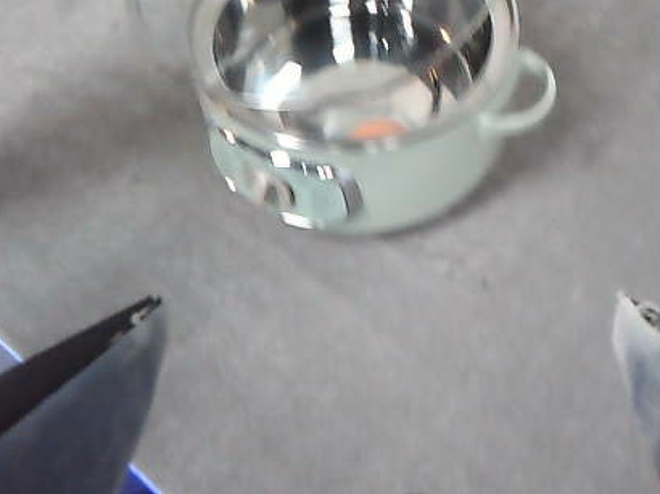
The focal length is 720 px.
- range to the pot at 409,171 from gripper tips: 35.2 cm.
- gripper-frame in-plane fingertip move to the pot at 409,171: Right: 0.4 cm, then down: 10.0 cm.
